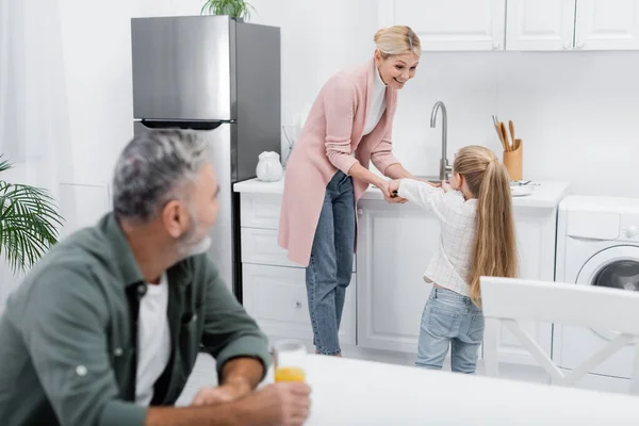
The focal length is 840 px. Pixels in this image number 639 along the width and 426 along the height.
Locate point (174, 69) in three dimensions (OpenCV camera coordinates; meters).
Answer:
(-0.61, -0.60, 3.48)

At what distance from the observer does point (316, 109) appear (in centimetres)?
314

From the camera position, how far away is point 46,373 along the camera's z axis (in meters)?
1.14

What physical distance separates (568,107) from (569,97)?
0.04 m

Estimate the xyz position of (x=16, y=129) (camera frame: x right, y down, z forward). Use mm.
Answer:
(-1392, -384, 3838)

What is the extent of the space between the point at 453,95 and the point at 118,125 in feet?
5.46

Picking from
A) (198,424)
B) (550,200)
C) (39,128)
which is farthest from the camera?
(39,128)

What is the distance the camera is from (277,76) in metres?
3.84

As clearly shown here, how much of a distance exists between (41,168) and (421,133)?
1.75m

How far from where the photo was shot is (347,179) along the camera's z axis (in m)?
3.21

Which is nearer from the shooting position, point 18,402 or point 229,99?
point 18,402

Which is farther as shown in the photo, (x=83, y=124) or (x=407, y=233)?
(x=83, y=124)

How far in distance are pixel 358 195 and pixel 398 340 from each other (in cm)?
68

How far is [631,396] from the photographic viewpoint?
1389 mm

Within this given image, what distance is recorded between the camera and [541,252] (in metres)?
3.18

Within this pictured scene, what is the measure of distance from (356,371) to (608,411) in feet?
1.39

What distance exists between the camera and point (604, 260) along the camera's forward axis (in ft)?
10.2

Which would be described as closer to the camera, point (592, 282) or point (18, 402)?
point (18, 402)

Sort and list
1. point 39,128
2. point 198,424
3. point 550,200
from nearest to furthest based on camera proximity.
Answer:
point 198,424 → point 550,200 → point 39,128

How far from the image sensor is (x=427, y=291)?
3.40 m

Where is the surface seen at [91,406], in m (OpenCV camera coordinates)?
(-0.31, 0.26, 1.13)

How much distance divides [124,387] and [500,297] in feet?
2.61

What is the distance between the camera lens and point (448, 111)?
3.73 m
